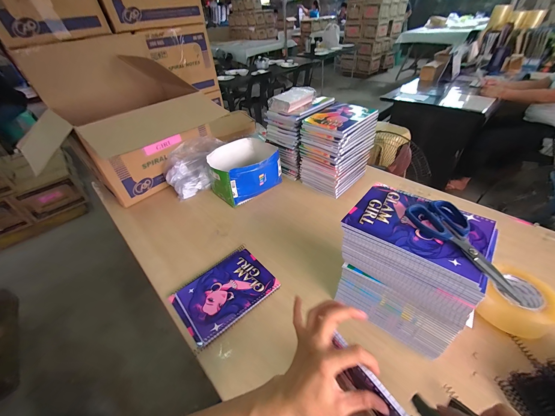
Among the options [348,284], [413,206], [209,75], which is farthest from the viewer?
[209,75]

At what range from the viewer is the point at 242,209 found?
80.2cm

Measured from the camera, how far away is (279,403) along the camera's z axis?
0.281m

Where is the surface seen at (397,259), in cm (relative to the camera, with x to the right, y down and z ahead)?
(18.5, 7.9, 36.1)

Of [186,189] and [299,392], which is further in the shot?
[186,189]

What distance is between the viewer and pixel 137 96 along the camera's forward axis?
4.148 ft

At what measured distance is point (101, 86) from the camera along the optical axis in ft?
3.618

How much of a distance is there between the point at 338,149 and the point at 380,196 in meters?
0.287

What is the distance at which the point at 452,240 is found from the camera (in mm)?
346

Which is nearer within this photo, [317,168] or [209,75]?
[317,168]

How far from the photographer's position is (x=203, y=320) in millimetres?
499

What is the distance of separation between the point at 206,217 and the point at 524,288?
0.805 m

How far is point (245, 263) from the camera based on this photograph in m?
0.604

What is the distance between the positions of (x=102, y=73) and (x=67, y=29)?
171 millimetres

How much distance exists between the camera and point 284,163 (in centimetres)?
91.3

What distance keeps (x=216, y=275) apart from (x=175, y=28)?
129.2 cm

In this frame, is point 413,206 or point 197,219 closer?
point 413,206

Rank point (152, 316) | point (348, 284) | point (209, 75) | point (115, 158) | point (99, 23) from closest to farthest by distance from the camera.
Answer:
point (348, 284)
point (115, 158)
point (99, 23)
point (209, 75)
point (152, 316)

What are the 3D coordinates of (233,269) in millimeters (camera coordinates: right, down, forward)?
(-112, 155, 589)

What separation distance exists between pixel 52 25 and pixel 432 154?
252.4 centimetres

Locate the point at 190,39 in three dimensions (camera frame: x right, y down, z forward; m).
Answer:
(-0.460, -0.893, 1.246)

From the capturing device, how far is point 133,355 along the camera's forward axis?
1564mm

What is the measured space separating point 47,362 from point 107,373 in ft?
1.273
